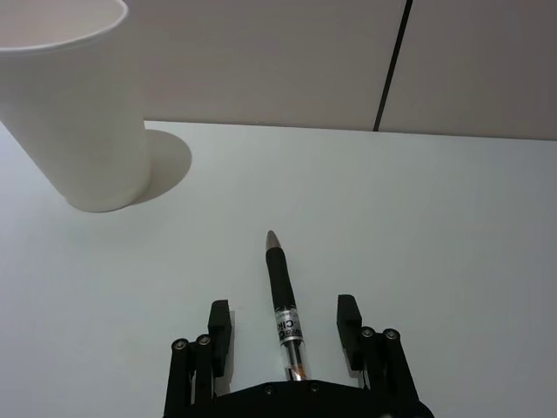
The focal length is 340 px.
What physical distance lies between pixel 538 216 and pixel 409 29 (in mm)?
166

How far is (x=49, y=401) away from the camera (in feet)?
0.564

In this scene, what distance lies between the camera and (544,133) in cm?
30.4

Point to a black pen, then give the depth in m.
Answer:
[283, 297], 0.185 m

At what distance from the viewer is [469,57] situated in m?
0.259

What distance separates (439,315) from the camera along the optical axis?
0.201m

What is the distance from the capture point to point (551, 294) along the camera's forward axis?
8.25 inches

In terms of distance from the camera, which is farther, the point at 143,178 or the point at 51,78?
the point at 143,178

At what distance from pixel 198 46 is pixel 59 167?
0.443 feet

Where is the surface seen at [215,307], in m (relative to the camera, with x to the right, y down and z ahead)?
(-0.029, 0.047, 0.163)

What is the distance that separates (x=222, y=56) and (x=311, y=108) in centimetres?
8.4

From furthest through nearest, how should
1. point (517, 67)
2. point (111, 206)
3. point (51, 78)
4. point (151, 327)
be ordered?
point (517, 67) > point (111, 206) > point (151, 327) > point (51, 78)

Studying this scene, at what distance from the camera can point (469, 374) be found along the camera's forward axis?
0.595 ft

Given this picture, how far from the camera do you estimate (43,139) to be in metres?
0.186

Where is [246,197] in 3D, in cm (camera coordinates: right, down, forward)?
(-2.2, -0.9, 25.4)

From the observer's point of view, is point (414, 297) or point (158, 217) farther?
point (158, 217)

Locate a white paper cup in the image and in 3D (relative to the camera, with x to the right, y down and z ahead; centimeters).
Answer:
(74, 104), at (-10.3, -5.3, 17.3)

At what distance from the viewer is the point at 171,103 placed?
29.7 cm

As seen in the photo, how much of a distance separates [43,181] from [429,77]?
0.310 meters
